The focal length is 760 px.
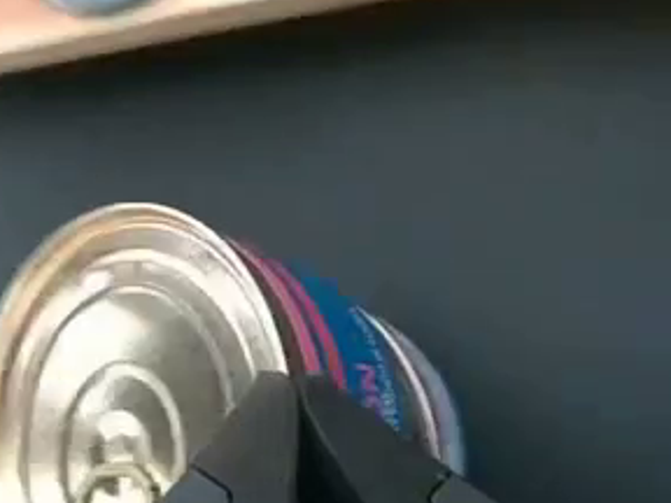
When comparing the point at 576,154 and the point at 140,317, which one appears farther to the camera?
the point at 576,154

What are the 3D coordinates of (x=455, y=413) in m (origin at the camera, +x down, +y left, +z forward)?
(0.041, -0.029, 0.194)

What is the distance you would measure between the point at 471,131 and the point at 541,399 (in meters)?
0.072

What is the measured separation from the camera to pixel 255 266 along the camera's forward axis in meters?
0.130

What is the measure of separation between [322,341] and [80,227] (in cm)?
5.1

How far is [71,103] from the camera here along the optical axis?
0.269 meters

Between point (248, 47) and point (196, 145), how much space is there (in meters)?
0.035

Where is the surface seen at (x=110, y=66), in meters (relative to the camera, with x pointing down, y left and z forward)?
(-0.067, 0.081, 0.265)

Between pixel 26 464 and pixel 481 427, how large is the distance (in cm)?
11.0

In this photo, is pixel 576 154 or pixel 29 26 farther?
pixel 29 26

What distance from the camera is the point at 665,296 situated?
0.604 feet

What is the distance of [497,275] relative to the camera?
0.199 metres

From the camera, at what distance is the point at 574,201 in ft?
0.642

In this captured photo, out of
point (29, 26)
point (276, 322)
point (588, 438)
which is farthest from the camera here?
point (29, 26)

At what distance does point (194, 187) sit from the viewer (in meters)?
0.241

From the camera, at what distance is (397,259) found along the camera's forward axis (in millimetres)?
210

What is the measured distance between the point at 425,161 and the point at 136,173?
99mm

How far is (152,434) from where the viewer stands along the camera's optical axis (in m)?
0.130

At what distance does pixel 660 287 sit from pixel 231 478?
14.3cm

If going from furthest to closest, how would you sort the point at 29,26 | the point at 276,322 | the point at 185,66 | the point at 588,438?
1. the point at 185,66
2. the point at 29,26
3. the point at 588,438
4. the point at 276,322

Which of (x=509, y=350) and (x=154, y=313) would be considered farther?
(x=509, y=350)

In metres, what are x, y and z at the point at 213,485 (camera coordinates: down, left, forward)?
(0.022, 0.011, 0.068)

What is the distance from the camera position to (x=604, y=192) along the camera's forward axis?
0.635 feet
